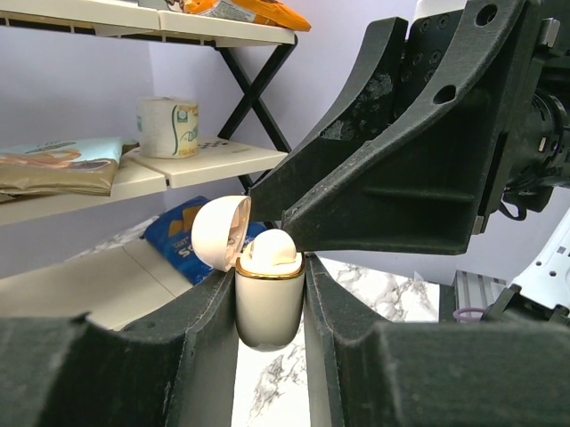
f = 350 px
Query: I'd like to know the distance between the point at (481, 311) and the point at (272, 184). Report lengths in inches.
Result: ~23.3 in
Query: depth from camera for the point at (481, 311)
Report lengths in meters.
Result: ~0.604 m
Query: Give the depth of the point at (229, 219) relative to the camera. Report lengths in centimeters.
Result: ~10.5 cm
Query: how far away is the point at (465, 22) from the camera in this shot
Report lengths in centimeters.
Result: ~13.2 cm
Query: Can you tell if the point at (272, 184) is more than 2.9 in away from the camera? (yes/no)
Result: yes
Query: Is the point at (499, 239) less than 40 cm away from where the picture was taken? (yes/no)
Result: no
